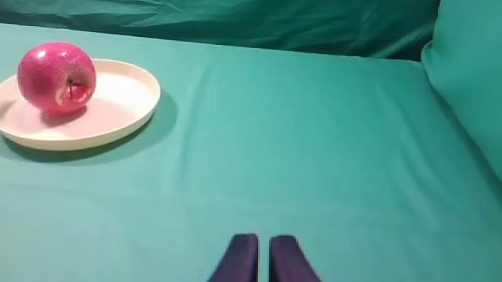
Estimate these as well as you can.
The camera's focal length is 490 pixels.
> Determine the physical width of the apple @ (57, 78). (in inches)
3.2 in
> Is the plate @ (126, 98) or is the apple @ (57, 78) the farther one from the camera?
The plate
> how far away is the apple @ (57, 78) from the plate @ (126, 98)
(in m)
0.098 m
